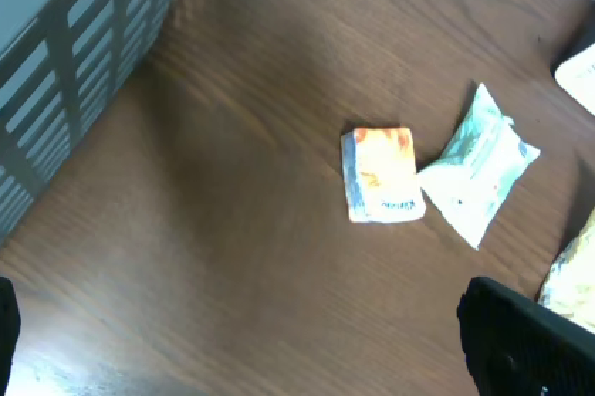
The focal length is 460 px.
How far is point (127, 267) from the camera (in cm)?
33.1
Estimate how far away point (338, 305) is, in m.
0.355
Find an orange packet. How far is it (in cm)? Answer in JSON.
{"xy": [382, 173], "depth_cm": 36.6}
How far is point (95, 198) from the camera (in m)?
0.339
